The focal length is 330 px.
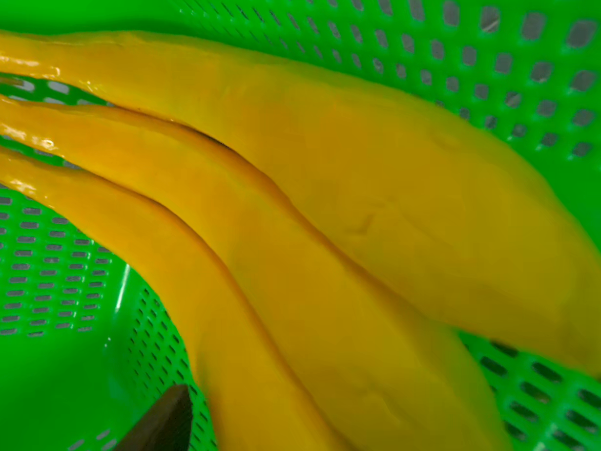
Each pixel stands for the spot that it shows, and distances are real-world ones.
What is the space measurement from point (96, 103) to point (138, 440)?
0.127m

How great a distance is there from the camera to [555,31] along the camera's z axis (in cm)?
6.8

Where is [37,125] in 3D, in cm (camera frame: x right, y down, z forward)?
(-9.9, -3.5, 12.0)

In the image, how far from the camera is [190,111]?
100 mm

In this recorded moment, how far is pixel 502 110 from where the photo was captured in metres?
0.089

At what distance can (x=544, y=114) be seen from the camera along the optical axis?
86 mm

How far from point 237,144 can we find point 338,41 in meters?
0.046

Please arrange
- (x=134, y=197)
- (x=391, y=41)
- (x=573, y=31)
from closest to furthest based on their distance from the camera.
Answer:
(x=573, y=31), (x=391, y=41), (x=134, y=197)

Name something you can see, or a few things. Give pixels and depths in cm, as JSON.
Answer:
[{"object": "green basket", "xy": [581, 81], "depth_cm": 7.8}]

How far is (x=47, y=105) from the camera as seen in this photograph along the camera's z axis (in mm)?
122

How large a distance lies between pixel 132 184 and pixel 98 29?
0.273ft

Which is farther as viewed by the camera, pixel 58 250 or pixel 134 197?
pixel 58 250

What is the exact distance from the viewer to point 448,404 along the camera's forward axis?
59 millimetres

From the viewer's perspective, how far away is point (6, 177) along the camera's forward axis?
0.411 feet

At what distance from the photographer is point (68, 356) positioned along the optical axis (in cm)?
20.8

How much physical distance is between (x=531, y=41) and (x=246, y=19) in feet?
0.298

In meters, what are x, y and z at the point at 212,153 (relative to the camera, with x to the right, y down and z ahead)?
(-0.026, -0.020, 0.097)

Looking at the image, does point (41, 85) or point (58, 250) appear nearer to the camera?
point (41, 85)
